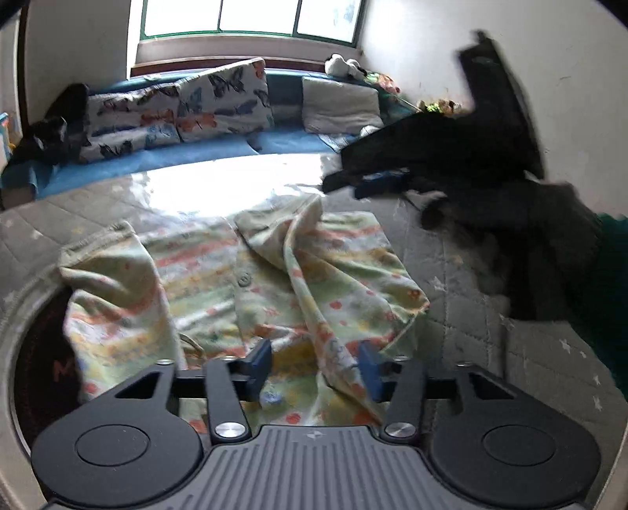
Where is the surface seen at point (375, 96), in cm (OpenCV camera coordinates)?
(42.4, -128.2, 176.0)

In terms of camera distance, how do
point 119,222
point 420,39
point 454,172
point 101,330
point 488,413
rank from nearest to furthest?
point 488,413, point 454,172, point 101,330, point 119,222, point 420,39

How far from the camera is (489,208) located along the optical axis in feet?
0.456

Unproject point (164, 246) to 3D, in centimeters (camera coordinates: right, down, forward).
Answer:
(-16.1, -3.2, 28.1)

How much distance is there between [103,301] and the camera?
21.1cm

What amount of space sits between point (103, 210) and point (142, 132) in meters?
1.278

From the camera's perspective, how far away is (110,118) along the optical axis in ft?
3.716

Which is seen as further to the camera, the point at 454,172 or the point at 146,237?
the point at 146,237

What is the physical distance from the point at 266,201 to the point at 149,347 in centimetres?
24.3

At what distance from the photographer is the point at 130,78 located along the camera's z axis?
1.260 m

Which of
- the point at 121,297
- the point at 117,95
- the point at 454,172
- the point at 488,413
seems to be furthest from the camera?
the point at 117,95

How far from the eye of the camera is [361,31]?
205.4 cm

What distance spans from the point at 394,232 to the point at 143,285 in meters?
0.295

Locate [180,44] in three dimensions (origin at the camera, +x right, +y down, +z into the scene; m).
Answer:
(-1.061, -1.827, 1.550)

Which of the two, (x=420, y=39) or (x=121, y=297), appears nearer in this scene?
(x=121, y=297)

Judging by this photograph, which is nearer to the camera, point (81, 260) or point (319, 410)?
point (319, 410)

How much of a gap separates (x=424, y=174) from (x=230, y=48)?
250.9cm

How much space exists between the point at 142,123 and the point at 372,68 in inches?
79.57

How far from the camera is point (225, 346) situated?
0.211 meters

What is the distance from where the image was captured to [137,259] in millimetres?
231

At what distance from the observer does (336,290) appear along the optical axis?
0.248 metres

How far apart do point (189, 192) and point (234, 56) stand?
2.148m

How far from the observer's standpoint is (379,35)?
1.894 m
